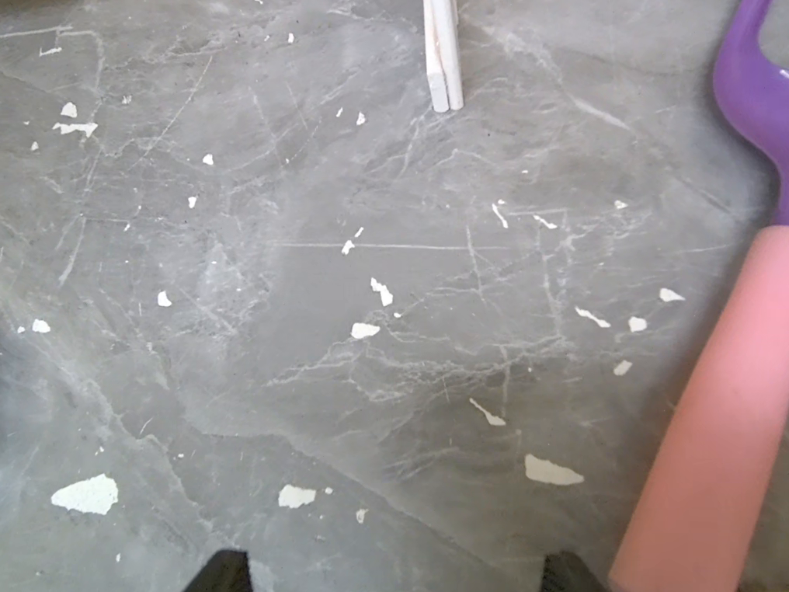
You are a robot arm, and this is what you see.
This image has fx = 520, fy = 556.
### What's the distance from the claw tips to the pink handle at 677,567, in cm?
About 7.6cm.

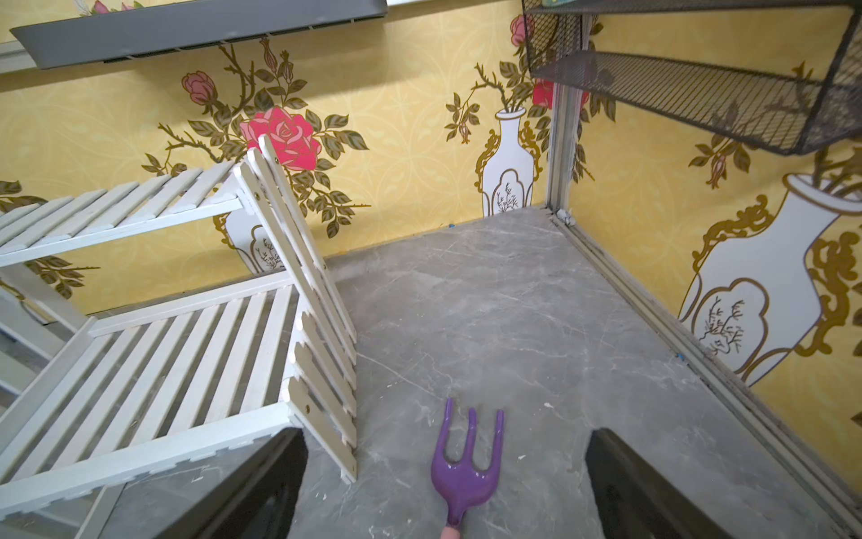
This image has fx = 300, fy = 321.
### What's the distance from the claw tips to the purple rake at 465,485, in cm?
About 26.2cm.

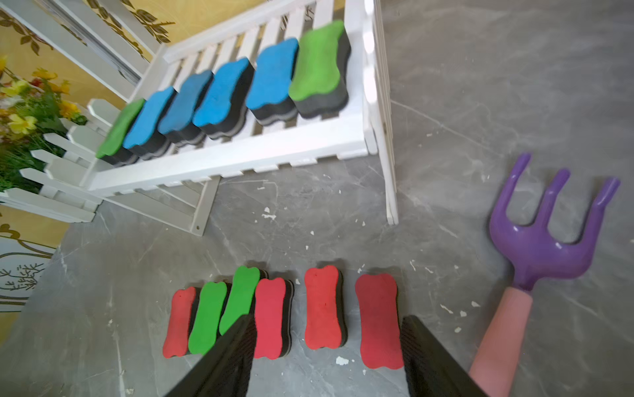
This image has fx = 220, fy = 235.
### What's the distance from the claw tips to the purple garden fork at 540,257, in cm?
About 20.4cm.

